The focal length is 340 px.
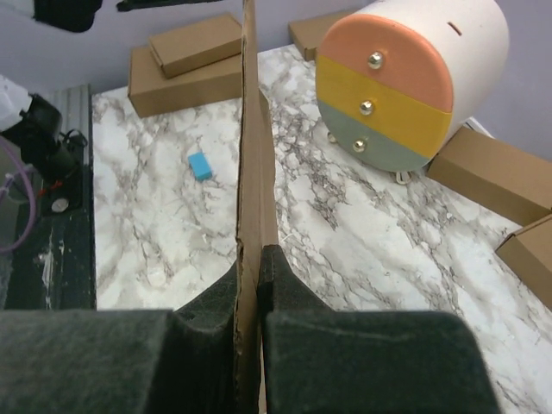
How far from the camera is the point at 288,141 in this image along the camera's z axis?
0.66m

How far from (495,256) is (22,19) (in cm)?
97.9

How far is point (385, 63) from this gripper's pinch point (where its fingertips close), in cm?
39.0

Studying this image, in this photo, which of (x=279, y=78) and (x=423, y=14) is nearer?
(x=423, y=14)

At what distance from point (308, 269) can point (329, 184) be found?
167 millimetres

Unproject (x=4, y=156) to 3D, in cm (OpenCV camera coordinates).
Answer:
(-56.2, -10.7, 69.0)

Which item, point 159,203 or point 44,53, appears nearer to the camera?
point 159,203

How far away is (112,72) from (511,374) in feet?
3.17

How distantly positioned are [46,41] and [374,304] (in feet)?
2.79

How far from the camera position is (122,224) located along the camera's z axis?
22.67 inches

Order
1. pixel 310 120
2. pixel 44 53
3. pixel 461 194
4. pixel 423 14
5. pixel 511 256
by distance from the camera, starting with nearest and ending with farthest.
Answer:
pixel 423 14, pixel 511 256, pixel 461 194, pixel 310 120, pixel 44 53

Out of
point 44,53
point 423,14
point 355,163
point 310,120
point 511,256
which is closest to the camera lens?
point 423,14

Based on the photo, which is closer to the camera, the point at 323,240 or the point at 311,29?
the point at 323,240

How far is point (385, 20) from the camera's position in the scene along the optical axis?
41.4cm

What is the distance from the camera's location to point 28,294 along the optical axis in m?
0.51

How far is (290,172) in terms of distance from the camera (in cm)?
61.7

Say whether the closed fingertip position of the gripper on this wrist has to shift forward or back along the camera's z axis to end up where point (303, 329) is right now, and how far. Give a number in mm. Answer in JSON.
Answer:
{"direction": "back", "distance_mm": 116}

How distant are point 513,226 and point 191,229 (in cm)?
51.2

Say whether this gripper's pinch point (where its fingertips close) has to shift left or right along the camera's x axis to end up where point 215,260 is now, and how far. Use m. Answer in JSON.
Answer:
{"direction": "left", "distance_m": 0.089}

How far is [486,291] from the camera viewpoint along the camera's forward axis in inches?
18.42

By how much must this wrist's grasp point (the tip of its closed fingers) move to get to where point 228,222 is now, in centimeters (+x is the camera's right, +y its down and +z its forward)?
(-7.4, 0.5, 41.4)

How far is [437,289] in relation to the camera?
0.47 metres

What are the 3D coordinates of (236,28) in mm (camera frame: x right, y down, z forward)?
(-90, -396, 743)

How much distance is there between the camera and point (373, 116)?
1.669 feet

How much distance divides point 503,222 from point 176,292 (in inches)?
20.30

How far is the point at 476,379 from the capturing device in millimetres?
30

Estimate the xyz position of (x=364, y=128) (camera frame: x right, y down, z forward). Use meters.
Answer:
(0.138, -0.128, 0.540)
